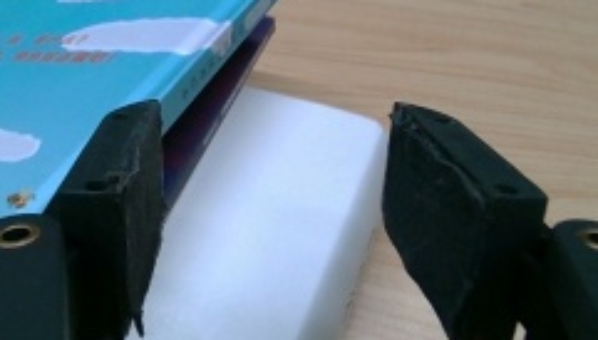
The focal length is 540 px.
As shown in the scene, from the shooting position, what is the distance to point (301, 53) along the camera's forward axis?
0.292 metres

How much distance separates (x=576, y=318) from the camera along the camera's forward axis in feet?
0.225

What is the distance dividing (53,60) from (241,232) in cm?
8.9

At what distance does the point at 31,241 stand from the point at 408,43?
0.267 metres

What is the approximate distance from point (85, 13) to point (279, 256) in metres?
0.128

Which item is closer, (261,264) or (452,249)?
(452,249)

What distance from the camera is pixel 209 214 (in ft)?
0.534

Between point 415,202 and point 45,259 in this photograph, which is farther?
point 415,202

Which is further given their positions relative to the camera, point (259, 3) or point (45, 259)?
point (259, 3)

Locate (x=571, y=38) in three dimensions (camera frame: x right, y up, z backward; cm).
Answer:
(15.0, 7.3, -31.4)

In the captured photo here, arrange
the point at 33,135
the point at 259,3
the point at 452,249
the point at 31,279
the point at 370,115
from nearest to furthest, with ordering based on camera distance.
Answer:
the point at 31,279
the point at 452,249
the point at 33,135
the point at 259,3
the point at 370,115

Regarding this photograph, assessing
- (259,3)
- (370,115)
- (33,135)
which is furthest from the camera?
(370,115)

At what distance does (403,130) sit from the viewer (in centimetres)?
10.1

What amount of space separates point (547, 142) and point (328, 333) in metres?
0.156

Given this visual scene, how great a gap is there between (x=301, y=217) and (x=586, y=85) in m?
0.194

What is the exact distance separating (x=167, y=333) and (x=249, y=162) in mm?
63

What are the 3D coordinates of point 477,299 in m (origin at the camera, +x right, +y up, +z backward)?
(0.025, -0.018, -0.083)

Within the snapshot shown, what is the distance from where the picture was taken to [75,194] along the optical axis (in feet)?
0.227

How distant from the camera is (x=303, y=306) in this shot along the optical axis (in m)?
0.145

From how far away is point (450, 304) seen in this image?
87mm

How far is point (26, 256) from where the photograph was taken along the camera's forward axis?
0.062 meters

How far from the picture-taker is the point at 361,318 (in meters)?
0.185

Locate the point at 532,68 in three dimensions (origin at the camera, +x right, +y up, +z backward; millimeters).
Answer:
(119, 53, -292)
